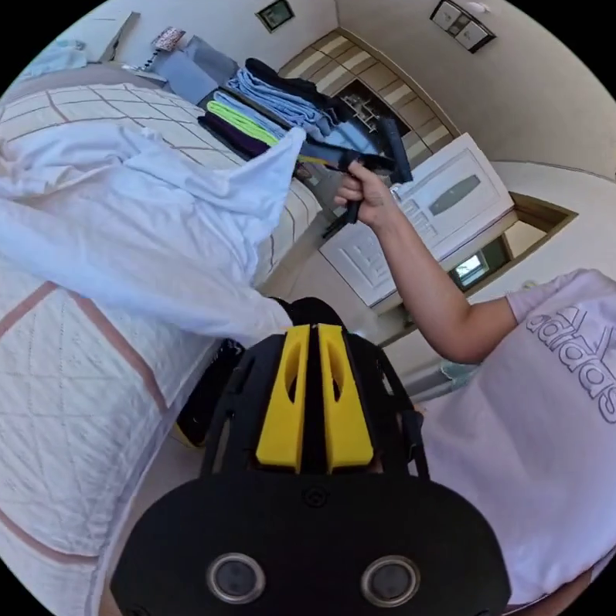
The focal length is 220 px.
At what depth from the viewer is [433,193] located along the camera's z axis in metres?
1.70

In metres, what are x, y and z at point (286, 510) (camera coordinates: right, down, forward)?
(-0.005, 0.049, 0.038)

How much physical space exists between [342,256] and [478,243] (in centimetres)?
143.9

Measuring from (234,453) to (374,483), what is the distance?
4.3 centimetres

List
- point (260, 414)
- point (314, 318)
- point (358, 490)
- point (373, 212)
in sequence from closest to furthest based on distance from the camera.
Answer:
1. point (358, 490)
2. point (260, 414)
3. point (373, 212)
4. point (314, 318)

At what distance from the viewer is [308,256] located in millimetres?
2030

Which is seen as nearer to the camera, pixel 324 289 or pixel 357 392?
pixel 357 392

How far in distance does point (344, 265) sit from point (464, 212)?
4.480 feet

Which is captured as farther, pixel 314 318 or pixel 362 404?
pixel 314 318

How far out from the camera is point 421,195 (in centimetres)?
174.2

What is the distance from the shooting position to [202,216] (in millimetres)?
264

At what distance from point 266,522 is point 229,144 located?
0.81 metres

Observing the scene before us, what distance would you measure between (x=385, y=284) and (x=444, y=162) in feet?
4.59

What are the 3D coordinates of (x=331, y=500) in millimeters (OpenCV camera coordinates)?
(6, 47, 40)

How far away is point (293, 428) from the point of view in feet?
0.22

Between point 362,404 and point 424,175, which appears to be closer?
point 362,404

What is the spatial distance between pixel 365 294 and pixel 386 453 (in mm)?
2421

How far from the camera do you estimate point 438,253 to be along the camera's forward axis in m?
1.93

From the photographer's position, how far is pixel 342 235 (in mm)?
2137

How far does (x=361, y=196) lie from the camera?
12.76 inches

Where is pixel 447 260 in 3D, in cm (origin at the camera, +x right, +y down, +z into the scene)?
(141.5, -51.7, 193.4)

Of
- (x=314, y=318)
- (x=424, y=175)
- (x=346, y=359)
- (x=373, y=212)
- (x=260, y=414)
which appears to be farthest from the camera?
(x=424, y=175)

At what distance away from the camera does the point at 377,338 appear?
2073 mm
